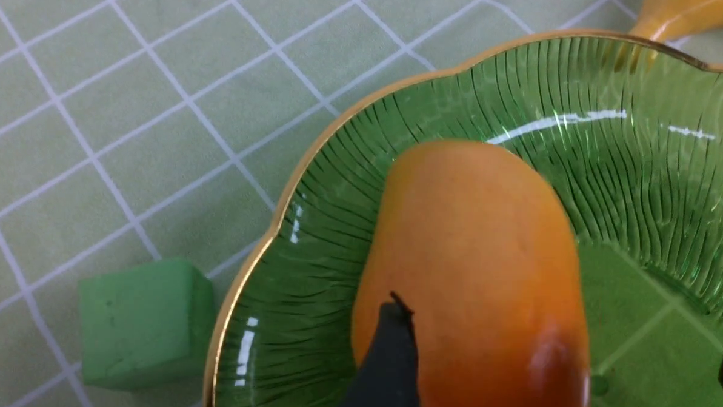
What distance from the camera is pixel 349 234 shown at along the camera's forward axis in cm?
20.5

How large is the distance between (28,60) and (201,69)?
8.9 cm

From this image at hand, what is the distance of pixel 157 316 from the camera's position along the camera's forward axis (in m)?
0.182

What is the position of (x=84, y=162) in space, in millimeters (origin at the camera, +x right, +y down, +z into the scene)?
(-124, -18, 246)

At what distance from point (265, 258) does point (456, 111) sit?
0.094 meters

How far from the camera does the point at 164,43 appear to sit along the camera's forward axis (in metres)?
0.273

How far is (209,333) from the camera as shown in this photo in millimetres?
196

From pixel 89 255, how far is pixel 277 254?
0.297 ft

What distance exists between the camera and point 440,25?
0.895ft

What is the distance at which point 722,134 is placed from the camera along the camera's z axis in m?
0.211

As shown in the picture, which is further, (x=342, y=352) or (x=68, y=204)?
(x=68, y=204)

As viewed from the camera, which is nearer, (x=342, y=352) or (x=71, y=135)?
(x=342, y=352)

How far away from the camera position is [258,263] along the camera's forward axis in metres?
0.185

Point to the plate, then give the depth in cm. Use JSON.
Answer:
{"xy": [636, 179], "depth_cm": 22.4}

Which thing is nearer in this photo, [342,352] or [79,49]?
[342,352]

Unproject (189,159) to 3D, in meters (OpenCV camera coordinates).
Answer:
(-0.076, -0.020, 0.244)

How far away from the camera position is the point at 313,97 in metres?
0.255

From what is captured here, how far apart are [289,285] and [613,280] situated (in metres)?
0.129
